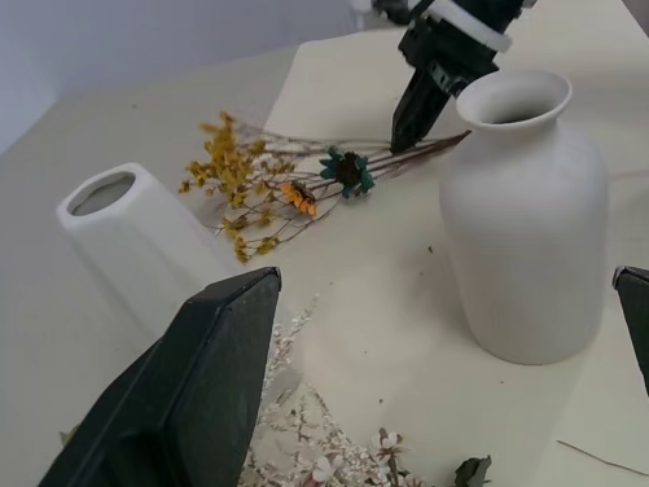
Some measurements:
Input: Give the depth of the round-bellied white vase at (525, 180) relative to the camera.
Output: 20.7 cm
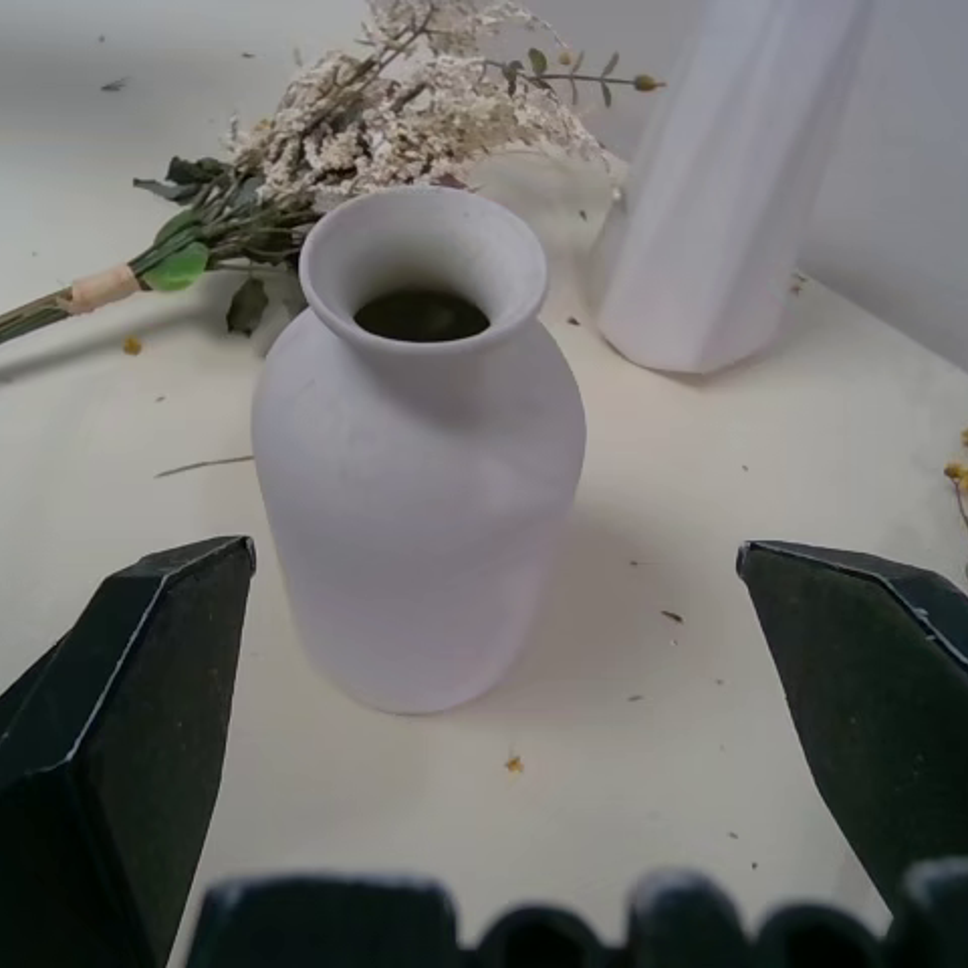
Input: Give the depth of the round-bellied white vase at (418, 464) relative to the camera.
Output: 17.0 cm
